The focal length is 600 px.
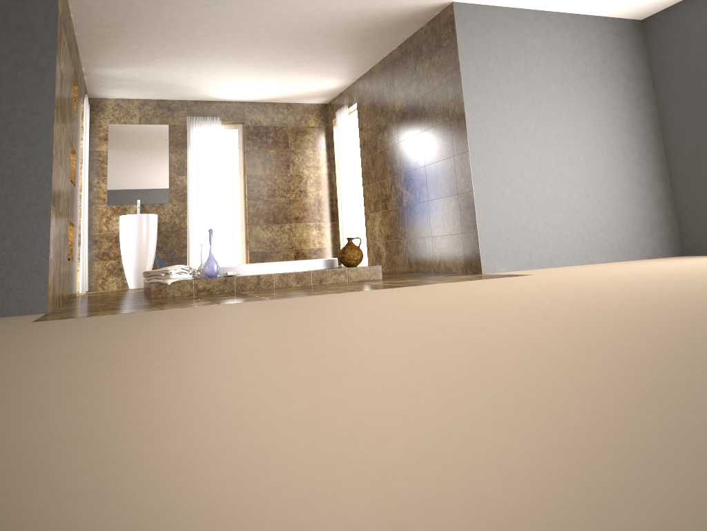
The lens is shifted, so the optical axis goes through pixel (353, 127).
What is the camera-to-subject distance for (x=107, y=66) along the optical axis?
6769 millimetres

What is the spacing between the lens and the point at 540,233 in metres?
5.41

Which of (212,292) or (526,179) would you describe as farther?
(526,179)

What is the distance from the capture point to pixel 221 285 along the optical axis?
16.2ft

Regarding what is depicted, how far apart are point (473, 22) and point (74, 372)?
4796 millimetres

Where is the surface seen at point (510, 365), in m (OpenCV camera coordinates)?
(0.33, 0.50, 1.26)

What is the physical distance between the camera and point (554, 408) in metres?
0.91

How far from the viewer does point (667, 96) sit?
6137mm

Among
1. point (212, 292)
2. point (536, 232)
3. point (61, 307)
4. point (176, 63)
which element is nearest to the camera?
point (61, 307)

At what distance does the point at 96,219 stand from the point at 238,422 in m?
7.40

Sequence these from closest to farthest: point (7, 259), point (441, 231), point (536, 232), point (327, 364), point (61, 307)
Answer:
point (327, 364) < point (7, 259) < point (61, 307) < point (536, 232) < point (441, 231)

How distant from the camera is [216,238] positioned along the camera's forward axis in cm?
808

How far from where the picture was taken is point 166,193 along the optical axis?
26.2ft

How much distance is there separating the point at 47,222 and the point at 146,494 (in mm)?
3831

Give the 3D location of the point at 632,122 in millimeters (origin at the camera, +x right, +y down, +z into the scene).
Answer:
(2852, -54, 6092)

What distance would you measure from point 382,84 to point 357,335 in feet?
17.8

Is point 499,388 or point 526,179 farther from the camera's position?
point 526,179

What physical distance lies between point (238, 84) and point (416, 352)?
21.6 feet

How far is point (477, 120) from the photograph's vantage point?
17.8ft

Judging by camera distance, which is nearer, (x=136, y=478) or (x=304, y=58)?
(x=136, y=478)

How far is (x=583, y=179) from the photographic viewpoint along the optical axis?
225 inches

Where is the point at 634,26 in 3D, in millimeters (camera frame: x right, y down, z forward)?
(3017, -1086, 6398)

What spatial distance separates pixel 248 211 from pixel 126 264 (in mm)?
1736
